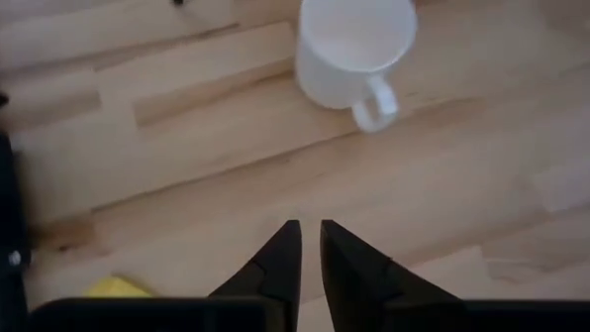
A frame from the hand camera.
**Question:** sideways move needed to align with the white mug at (356, 33)?
**Answer:** Something like 44 millimetres right.

**Question:** Determine, in the wrist camera frame, whether the TCP must shift up or down to point straight at the white mug at (356, 33).
**Answer:** Go up to aim at the white mug at (356, 33).

